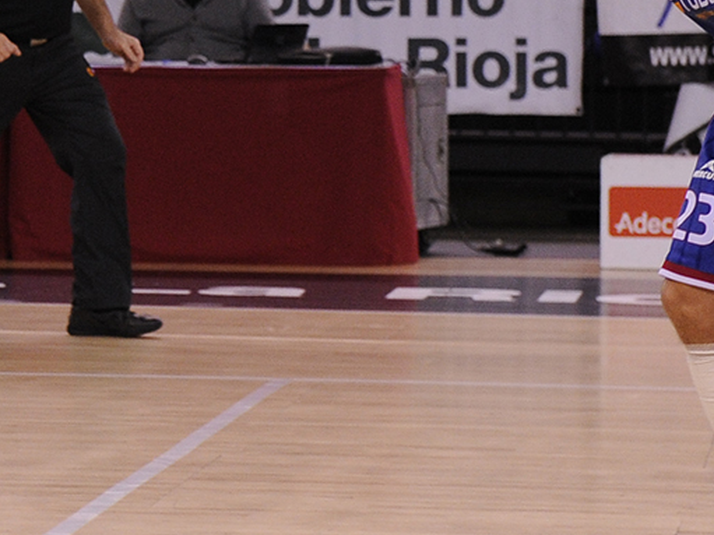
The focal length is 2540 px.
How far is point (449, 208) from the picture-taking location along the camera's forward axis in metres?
15.8

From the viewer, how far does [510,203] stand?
56.5 ft

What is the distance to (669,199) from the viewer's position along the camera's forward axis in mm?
13459

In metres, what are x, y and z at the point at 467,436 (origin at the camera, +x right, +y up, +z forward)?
(0.33, -0.51, 7.83)

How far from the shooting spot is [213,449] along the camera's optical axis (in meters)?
7.46

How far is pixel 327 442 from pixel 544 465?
71 centimetres

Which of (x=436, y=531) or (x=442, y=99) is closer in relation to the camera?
(x=436, y=531)

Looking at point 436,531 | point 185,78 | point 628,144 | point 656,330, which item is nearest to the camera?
point 436,531

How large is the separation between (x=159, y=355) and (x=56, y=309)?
1532 mm

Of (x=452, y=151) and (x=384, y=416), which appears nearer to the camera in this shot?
(x=384, y=416)

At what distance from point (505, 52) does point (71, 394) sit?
740cm

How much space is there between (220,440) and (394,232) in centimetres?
559

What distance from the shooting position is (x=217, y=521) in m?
6.32

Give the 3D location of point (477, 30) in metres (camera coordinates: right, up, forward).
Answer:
(0.72, 1.43, 15.47)

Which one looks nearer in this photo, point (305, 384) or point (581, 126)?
point (305, 384)

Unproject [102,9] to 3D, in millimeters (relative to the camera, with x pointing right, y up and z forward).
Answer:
(-1003, 1027, 10027)

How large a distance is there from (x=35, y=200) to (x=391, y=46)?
3342 millimetres

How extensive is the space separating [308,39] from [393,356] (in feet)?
15.8

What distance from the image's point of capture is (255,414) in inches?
323

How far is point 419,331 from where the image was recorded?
1060 cm

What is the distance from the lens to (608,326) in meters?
10.9

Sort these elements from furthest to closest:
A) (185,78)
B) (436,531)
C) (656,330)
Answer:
(185,78) → (656,330) → (436,531)

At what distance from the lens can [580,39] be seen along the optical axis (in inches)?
608
